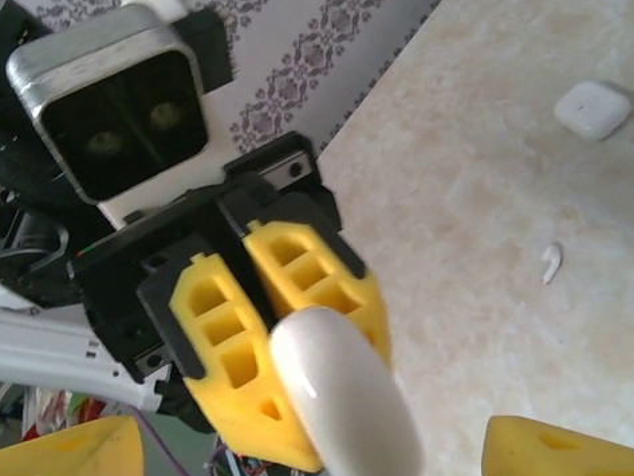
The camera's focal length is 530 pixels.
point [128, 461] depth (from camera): 87 mm
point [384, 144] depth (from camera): 660 mm
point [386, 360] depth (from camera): 145 mm
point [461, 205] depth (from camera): 528 mm
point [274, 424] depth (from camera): 132 mm
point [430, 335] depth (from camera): 482 mm
